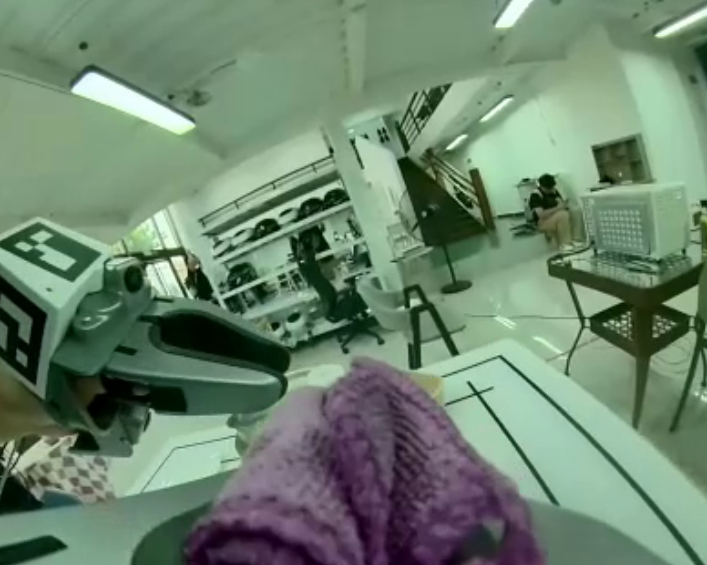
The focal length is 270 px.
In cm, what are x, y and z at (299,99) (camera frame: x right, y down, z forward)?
(-62.6, -236.3, 324.5)

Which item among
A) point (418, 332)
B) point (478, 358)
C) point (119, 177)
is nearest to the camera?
point (478, 358)

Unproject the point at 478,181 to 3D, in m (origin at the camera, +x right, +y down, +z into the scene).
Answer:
(2.617, -2.152, 5.594)

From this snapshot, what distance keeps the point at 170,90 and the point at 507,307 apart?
12.272 ft

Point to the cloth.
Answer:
(343, 507)

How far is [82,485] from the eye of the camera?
919 mm

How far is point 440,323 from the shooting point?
4.700ft

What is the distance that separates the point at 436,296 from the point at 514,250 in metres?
1.501

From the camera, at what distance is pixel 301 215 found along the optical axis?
130.07 inches

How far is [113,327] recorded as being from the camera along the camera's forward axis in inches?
4.90

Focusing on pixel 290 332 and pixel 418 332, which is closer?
pixel 418 332

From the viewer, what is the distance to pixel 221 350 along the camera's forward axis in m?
0.200

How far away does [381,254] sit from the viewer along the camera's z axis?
3.468m

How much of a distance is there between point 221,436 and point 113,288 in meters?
0.496

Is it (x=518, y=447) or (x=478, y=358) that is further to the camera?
(x=478, y=358)

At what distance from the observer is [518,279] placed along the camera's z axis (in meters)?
3.181

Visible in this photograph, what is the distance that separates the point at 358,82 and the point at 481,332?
3.129m

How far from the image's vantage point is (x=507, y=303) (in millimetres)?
2652
